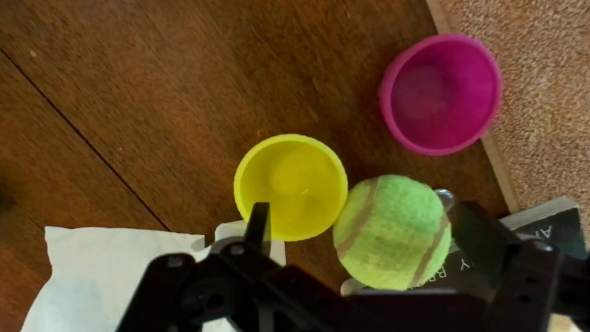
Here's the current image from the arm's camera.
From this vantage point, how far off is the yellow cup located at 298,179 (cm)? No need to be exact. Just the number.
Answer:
21
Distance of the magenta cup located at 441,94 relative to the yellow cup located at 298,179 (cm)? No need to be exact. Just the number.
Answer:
10
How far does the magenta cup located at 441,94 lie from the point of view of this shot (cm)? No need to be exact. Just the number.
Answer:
20
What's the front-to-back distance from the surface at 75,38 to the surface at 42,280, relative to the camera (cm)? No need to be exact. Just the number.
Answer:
4
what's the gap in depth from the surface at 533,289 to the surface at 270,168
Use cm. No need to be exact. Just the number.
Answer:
12
